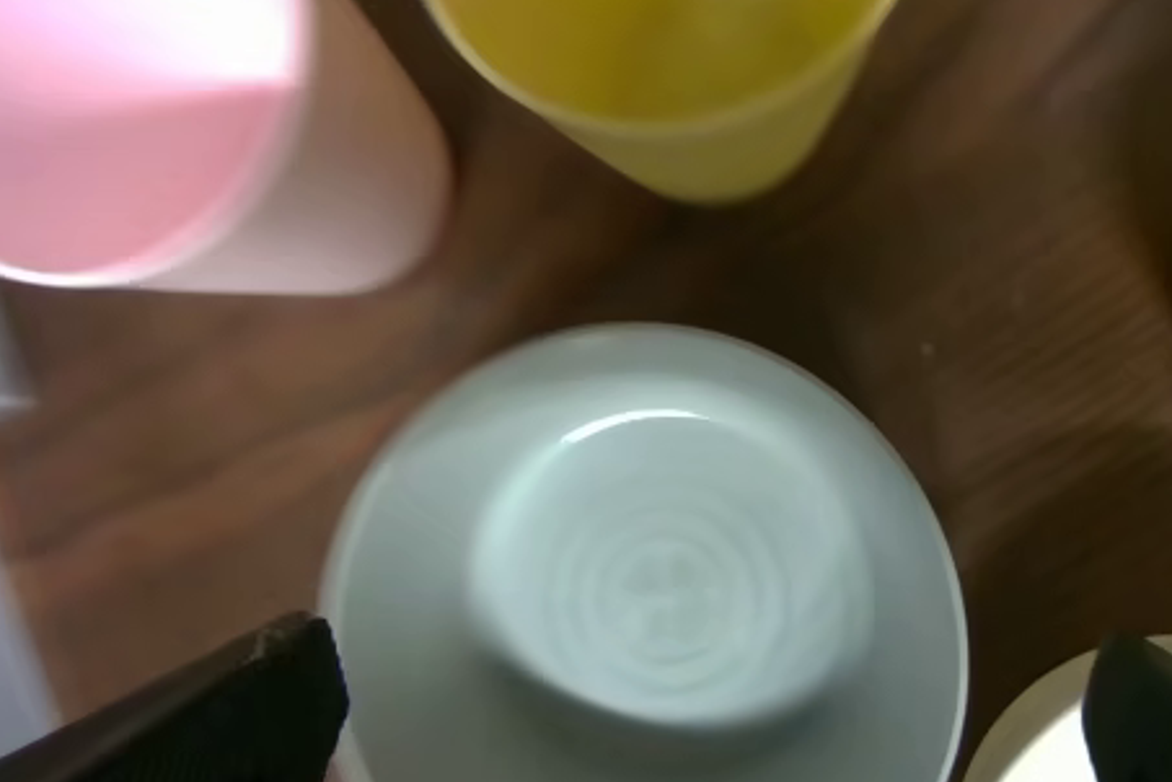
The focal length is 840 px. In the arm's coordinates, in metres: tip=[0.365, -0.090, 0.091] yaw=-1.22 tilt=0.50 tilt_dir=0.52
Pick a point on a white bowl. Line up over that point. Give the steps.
White bowl: at (642, 599)
Going straight down, the gripper lands at: (742, 563)
Gap right in the image ≈ -0.024 m
Gap up in the image ≈ -0.009 m
Image right, in the arm's axes = (cos(yaw), sin(yaw)) = (cos(-1.22), sin(-1.22)) = (0.344, -0.939)
Image up, in the arm's axes = (-sin(yaw), cos(yaw)) = (0.939, 0.344)
Move = gap right × image right + gap up × image up = -0.024 × (0.344, -0.939) + (-0.009) × (0.939, 0.344) = (-0.017, 0.019) m
Target = tip + move = (0.365, -0.090) + (-0.017, 0.019) = (0.348, -0.071) m
Length of the move = √((-0.017)² + 0.019²) = 0.025 m
Lined up to begin with (within 0.02 m)? 0.025 ≥ 0.02, so no
